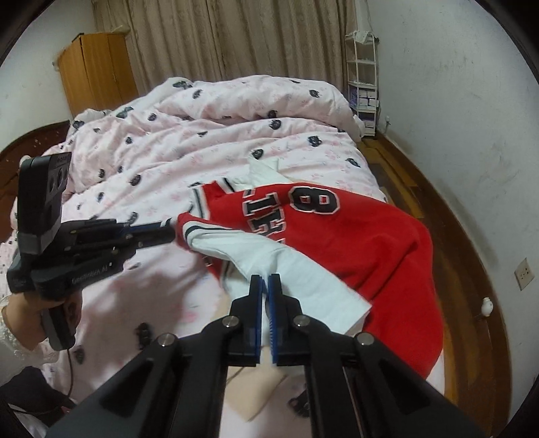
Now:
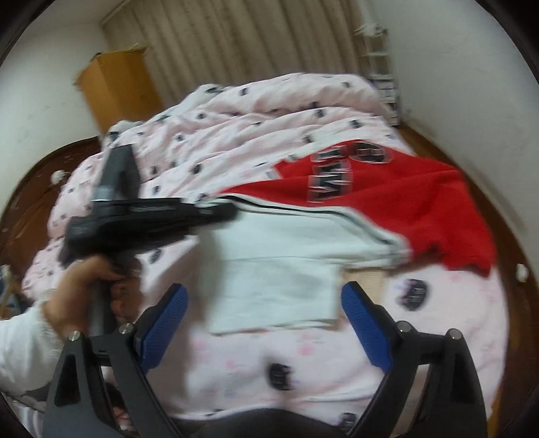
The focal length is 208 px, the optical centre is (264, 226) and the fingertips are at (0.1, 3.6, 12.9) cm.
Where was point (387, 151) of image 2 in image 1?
[334, 197]
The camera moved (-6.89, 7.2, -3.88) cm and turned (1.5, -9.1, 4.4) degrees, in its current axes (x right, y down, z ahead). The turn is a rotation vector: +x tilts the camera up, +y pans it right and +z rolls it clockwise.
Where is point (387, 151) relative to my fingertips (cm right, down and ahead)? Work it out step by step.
Same point in image 1: (334, 197)
Lens distortion: too large to triangulate
Depth ~ 22.5 cm
Right of the camera ~ 16.2 cm
Down from the camera ~ -9.8 cm
Offset = (right, down, depth) - fingertips = (16.2, -9.8, 22.5) - (0.1, 3.6, 12.9) = (16.1, -13.4, 9.6) cm
Would the fingertips close on that exact spot? no
